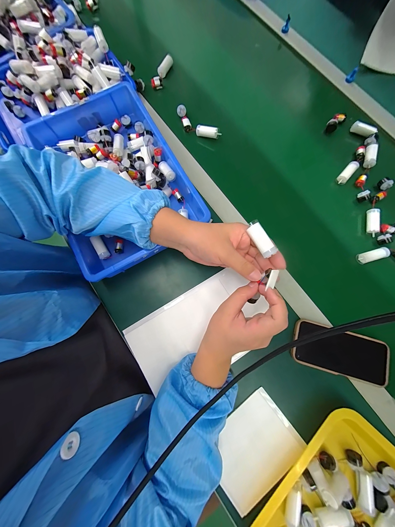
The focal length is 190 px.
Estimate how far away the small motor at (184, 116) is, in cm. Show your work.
Edge pixels: (179, 104), (188, 132)
Physical span across the view: about 6.8 cm
Apparent span = sqrt((188 - 179)^2 + (132 - 104)^2) = 29 px
Distance = focal length * physical span / apparent span = 190 * 6.8 / 29 = 44.6 cm
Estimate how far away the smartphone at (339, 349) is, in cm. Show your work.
Edge pixels: (293, 338), (389, 365)
Physical span across the view: about 17.7 cm
Apparent span = sqrt((389 - 293)^2 + (365 - 338)^2) = 100 px
Distance = focal length * physical span / apparent span = 190 * 17.7 / 100 = 33.6 cm
